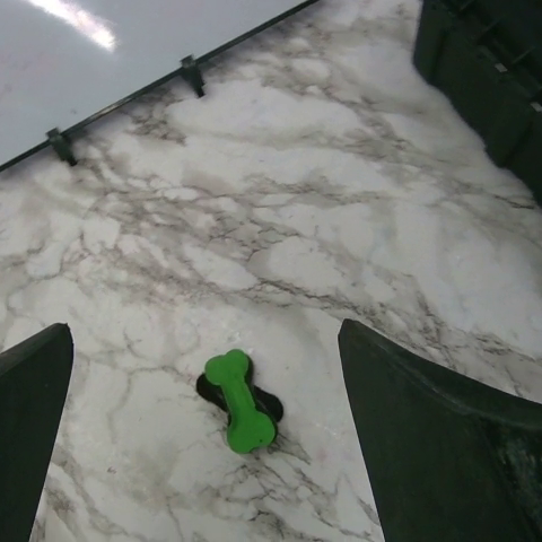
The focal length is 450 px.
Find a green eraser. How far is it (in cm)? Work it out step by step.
Location: (252, 428)
Edge pixels: (223, 354), (256, 447)
Span in the image = sqrt((256 - 223)^2 + (447 - 354)^2) = 99 px
Physical span: about 7.1 cm
Depth = focal length * physical span / span in the image = 450 * 7.1 / 99 = 32.3 cm
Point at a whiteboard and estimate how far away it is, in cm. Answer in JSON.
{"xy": [3, 72], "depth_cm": 41.7}
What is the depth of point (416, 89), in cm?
41.2
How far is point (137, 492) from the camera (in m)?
0.339
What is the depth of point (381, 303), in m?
0.352
